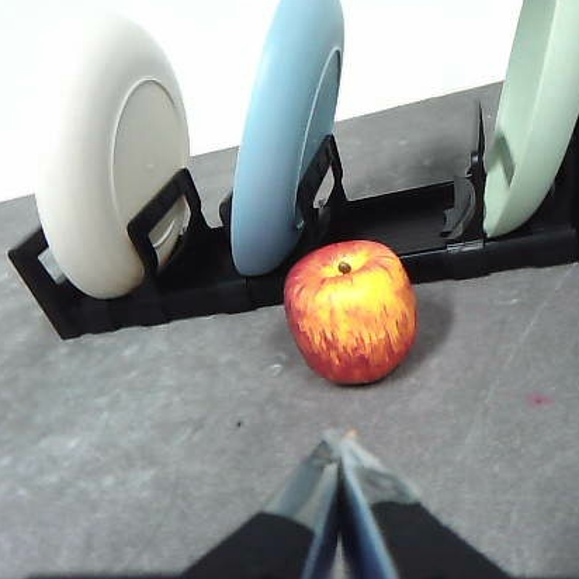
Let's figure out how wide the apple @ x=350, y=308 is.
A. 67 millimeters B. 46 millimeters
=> A
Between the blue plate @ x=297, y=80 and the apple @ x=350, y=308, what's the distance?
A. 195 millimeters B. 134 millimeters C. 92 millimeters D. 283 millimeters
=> B
